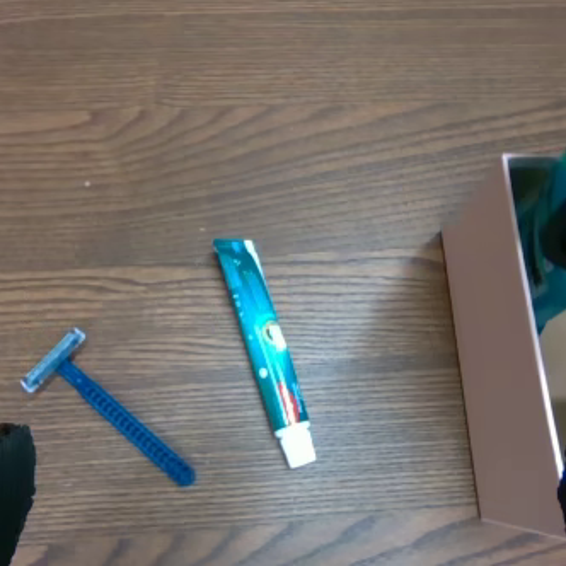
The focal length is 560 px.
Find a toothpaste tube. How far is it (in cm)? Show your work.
Pixel: (268, 353)
Edges: (232, 238), (303, 464)
Apparent size = √((303 − 232)² + (464 − 238)²) = 237 px
Actual size ≈ 14.4 cm
Depth = focal length × actual size / apparent size = 560 × 14.4 / 237 = 34.0 cm
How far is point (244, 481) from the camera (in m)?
0.321
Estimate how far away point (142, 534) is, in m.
0.307
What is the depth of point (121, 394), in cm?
33.3
